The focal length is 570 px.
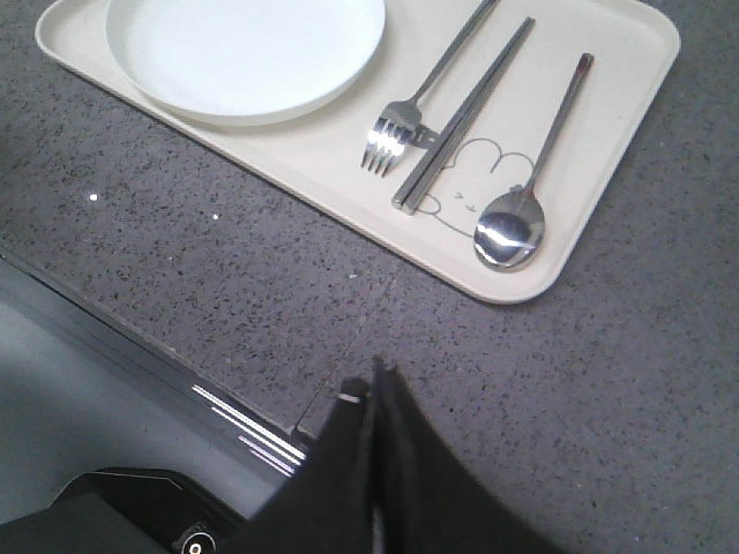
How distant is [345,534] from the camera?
0.064 meters

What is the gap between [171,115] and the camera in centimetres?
36.1

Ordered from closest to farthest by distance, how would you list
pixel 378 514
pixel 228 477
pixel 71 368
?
pixel 378 514 < pixel 228 477 < pixel 71 368

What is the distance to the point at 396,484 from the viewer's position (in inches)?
3.00

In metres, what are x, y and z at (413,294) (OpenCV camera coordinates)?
(0.026, 0.017, 0.313)

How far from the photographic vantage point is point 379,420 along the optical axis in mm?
93

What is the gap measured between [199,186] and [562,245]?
8.49 inches

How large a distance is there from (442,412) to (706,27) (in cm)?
34.6

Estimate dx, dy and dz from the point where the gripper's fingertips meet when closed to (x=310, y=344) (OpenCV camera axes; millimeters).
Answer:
(-32, 10, 181)

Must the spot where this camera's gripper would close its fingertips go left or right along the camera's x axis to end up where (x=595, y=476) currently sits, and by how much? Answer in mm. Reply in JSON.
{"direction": "right", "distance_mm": 105}

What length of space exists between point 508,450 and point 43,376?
1.019m

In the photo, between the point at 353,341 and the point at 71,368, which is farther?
the point at 71,368

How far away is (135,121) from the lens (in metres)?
0.363

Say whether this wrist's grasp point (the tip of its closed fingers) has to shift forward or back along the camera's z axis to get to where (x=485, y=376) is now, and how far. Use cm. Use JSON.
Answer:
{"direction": "forward", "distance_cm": 17.5}

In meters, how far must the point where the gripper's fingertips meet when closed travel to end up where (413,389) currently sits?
0.175

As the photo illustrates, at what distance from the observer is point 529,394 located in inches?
11.32

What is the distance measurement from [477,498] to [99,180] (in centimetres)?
33.1

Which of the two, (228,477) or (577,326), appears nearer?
(577,326)

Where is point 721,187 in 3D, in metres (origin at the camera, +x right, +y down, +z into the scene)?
(0.214, -0.046, 0.346)

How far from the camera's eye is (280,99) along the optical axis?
36.7cm

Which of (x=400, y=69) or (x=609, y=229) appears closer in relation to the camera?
(x=609, y=229)

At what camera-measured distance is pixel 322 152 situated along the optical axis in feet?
1.158

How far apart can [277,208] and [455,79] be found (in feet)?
0.499

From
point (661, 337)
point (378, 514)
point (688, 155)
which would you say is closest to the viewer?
point (378, 514)

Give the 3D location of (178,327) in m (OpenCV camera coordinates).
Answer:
(-0.099, 0.034, 0.301)

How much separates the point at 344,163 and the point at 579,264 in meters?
0.150

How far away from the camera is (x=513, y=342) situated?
30.0cm
